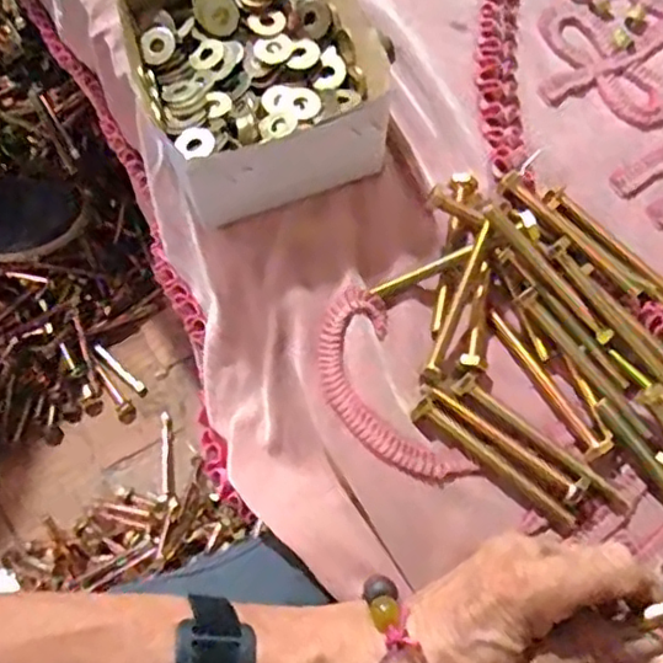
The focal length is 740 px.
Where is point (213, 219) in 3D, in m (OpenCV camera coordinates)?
(-0.076, -0.071, 0.473)

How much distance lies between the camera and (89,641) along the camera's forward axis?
0.311 m

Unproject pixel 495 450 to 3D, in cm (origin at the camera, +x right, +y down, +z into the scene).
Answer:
(9.2, 6.8, 42.1)

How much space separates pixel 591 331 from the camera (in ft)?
1.445

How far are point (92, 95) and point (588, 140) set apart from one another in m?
0.427

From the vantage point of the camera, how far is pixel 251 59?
1.650ft

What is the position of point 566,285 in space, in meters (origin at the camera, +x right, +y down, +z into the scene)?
(0.138, -0.026, 0.441)

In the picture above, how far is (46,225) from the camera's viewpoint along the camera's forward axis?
0.895 metres

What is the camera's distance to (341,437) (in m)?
0.442

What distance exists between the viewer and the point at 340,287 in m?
0.457

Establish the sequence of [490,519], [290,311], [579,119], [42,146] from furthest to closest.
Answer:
[42,146] → [579,119] → [290,311] → [490,519]

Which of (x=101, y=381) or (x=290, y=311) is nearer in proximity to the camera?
(x=290, y=311)

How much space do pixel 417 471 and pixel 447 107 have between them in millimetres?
254

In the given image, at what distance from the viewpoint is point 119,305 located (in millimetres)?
962

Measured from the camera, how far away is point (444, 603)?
1.165 feet

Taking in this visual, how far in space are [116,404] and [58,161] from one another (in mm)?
310

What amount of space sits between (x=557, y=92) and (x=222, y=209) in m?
0.246

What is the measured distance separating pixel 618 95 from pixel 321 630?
401 mm

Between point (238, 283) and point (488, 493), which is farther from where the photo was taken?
point (238, 283)

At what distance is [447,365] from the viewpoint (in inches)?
17.45

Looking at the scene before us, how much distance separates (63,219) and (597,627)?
770 millimetres

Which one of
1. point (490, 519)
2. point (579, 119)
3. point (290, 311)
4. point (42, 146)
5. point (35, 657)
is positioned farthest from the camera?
point (42, 146)
